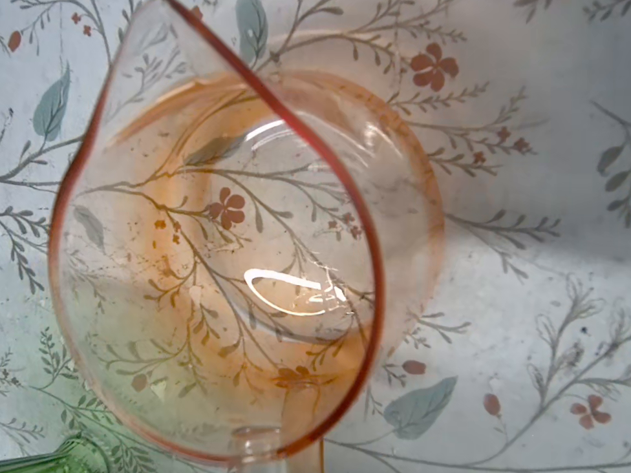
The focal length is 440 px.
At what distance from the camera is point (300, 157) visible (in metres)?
0.169

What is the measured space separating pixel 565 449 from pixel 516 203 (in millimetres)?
88

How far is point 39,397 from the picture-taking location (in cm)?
21.4

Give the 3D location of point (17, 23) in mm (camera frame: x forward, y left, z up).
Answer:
(188, 129, 85)

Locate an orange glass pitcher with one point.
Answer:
(227,233)

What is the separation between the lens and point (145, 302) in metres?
0.186

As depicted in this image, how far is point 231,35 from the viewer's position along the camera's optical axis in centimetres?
16.8

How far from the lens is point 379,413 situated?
175 mm

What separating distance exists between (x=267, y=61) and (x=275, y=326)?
0.098 metres

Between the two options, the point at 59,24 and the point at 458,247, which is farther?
the point at 59,24

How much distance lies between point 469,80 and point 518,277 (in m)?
0.067

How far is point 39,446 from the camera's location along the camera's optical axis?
21.8 cm

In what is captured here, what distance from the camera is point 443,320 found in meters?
0.165

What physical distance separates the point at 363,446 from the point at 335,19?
6.15 inches

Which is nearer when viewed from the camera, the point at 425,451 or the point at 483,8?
the point at 483,8

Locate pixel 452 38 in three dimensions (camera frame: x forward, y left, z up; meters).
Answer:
(0.152, -0.046, 0.062)

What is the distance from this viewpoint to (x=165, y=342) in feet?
0.611
